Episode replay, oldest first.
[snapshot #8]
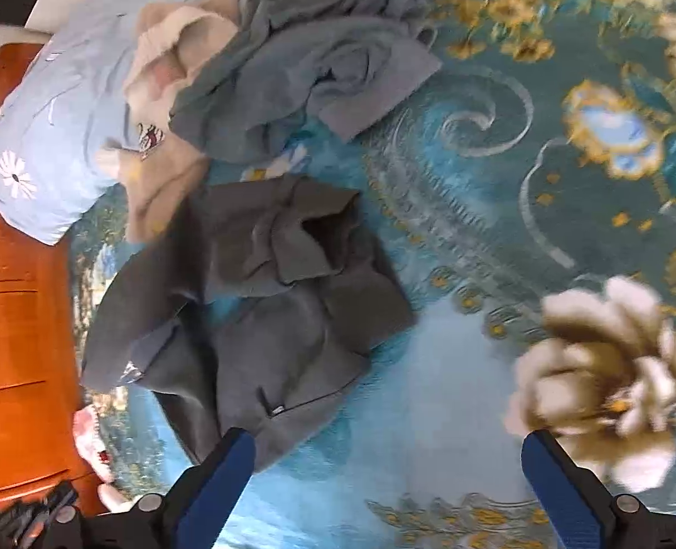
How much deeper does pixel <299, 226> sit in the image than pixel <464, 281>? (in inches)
approximately 1.4 in
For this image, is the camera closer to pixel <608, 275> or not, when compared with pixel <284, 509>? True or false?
true
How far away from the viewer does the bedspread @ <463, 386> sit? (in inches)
approximately 8.8 in
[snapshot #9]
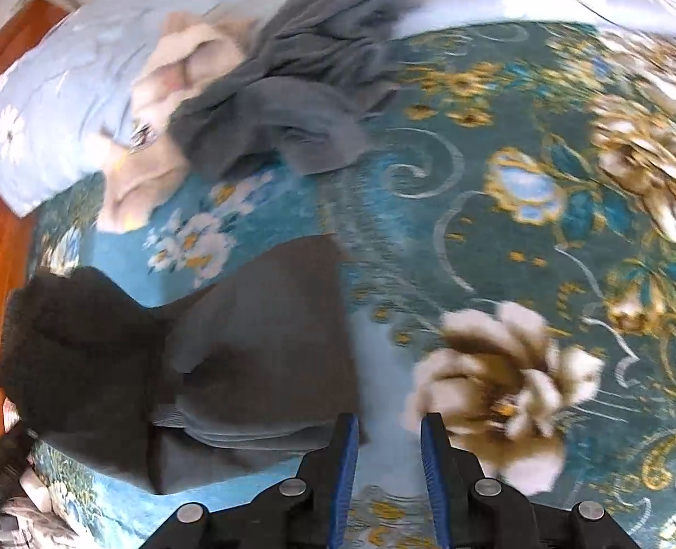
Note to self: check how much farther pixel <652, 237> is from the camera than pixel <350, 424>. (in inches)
approximately 4.6 in
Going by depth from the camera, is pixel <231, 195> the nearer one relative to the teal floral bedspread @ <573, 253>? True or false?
false
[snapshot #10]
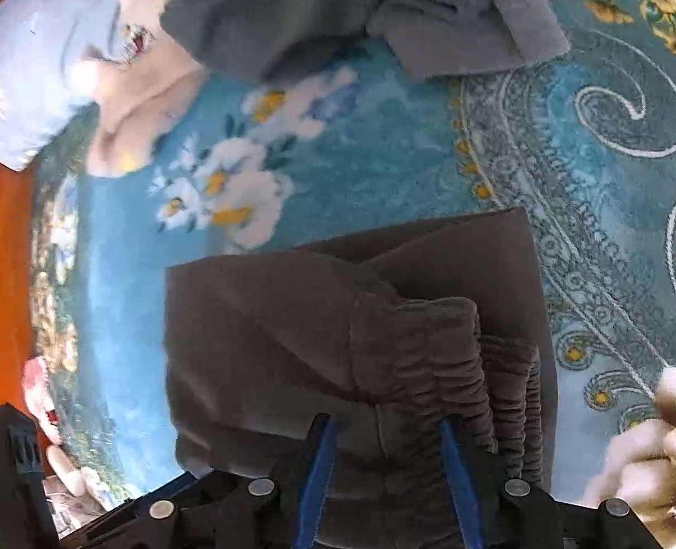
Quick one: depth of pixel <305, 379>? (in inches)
approximately 4.9 in
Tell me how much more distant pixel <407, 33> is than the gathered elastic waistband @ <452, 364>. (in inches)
approximately 1.9 in
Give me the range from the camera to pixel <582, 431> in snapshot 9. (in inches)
approximately 8.1 in
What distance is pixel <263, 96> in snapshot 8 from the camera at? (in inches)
approximately 10.8 in
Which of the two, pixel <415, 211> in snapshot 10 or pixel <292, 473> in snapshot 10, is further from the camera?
pixel <415, 211> in snapshot 10
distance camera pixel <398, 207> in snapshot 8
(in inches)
approximately 10.4 in
